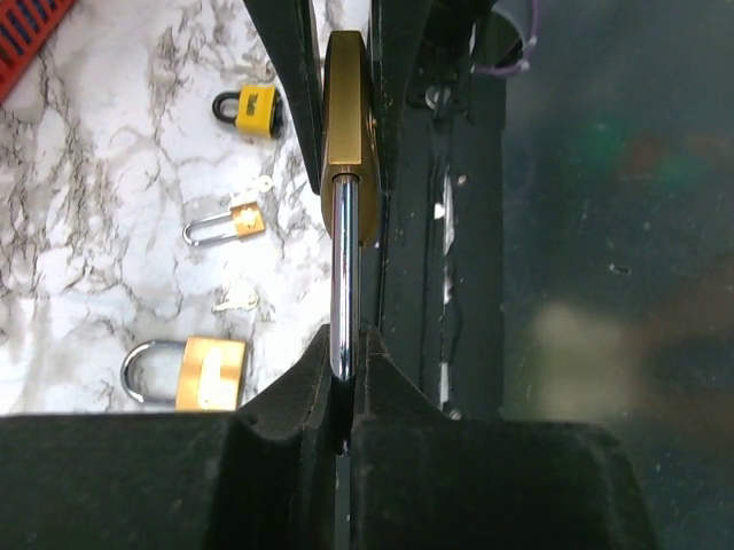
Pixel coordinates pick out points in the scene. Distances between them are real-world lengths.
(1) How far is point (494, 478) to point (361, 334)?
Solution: Best guess: 103 mm.
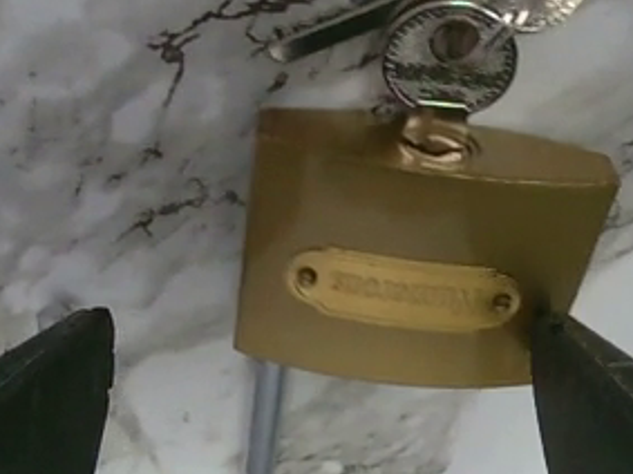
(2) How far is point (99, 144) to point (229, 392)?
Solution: Best guess: 61 mm.
